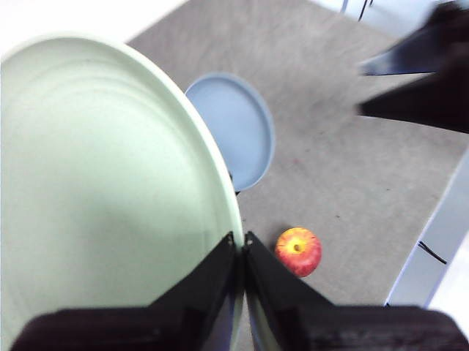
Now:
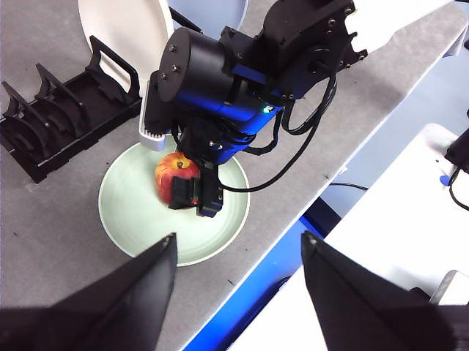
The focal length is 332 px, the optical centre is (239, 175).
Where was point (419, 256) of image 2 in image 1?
out of view
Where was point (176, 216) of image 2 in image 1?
out of view
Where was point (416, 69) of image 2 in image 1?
[449, 165]
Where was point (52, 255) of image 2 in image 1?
out of view
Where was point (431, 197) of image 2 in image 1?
out of view
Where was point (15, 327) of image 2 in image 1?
on the gripper
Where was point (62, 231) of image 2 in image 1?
out of view
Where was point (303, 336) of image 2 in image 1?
out of view
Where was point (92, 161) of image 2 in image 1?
hidden
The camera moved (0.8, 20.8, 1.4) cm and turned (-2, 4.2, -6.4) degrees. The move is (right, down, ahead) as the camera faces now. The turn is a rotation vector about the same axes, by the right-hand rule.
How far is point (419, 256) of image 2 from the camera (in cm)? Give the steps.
Match in image 1: out of view, so can't triangulate
Depth by eye: about 47.5 cm
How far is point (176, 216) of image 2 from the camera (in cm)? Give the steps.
Match in image 1: out of view, so can't triangulate
Depth by eye: about 45.6 cm
